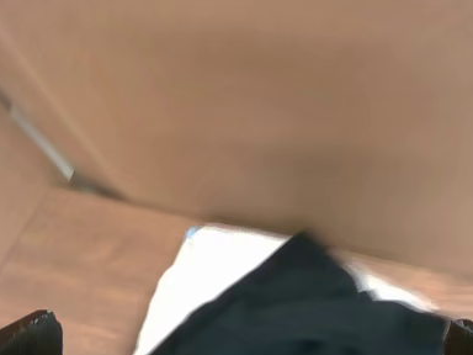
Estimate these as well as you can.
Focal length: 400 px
(1) find the forward offset of the black garment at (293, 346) from the fingertips along the tool axis
(in cm) Round it.
Solution: 15 centimeters
(2) Please report the left/right offset of the black garment from the gripper. (in cm) Round it.
Solution: Right: 3 centimeters
